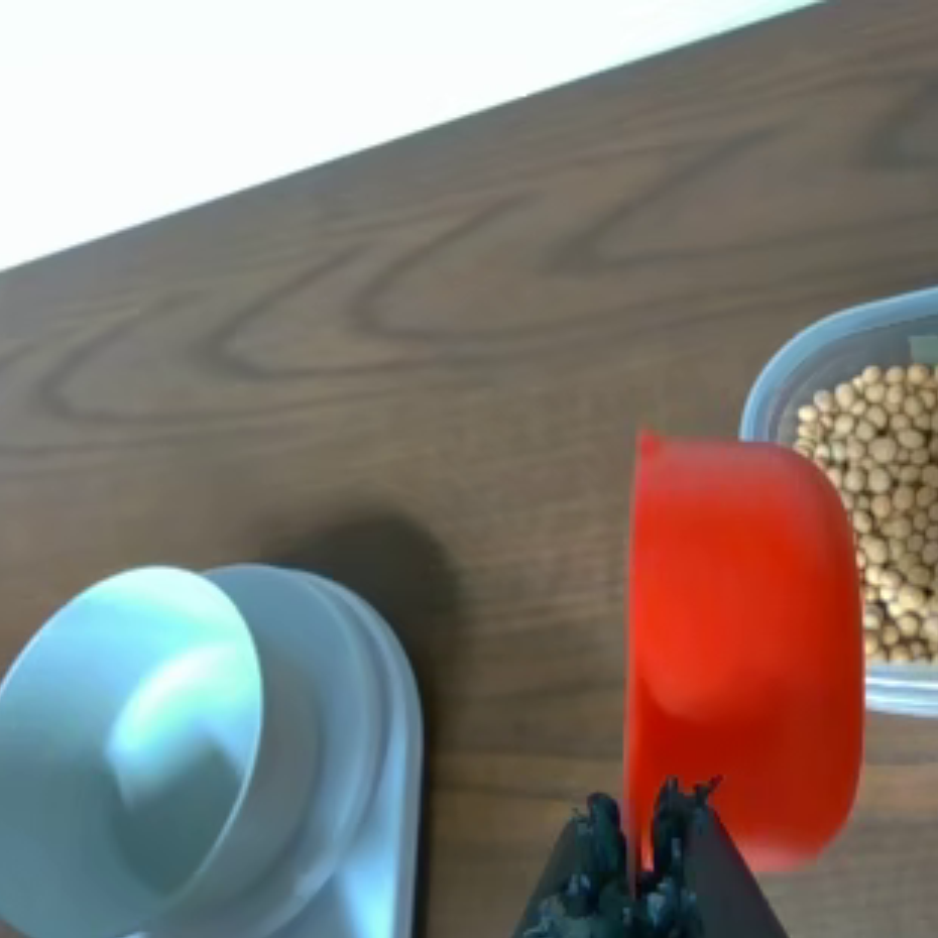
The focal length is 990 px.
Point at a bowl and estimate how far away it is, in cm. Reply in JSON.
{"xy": [143, 770], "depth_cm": 35.6}
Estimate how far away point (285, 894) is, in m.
0.320
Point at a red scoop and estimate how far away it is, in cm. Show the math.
Pixel: (748, 661)
Opposite edges: (631, 648), (861, 654)
Size in the image = √((861 - 631)² + (654 - 648)²) = 230 px
Actual size ≈ 2.8 cm
Distance from the camera = focal length · actual size / size in the image = 990 · 2.8 / 230 = 12.1 cm
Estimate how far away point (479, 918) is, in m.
0.331
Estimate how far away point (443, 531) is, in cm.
39.7
